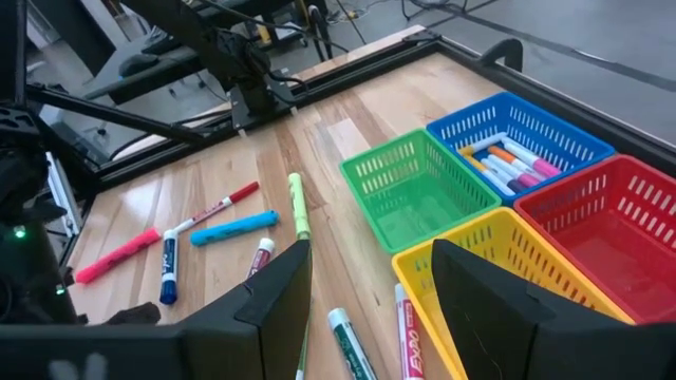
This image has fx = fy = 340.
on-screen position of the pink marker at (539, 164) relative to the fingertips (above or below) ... above
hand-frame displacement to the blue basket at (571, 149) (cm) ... 22.4 right / 2.5 down / 24.3 forward
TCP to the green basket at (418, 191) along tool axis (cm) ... 29.3
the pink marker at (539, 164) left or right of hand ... right
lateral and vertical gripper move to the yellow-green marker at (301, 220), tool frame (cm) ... 5.7 left / 12.1 down
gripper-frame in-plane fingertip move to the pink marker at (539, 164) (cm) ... 20.1 right / 4.3 down
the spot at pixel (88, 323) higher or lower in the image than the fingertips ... lower
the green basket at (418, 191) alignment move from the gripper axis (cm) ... 8.5 right / 8.9 down
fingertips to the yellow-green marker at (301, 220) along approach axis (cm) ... 28.1
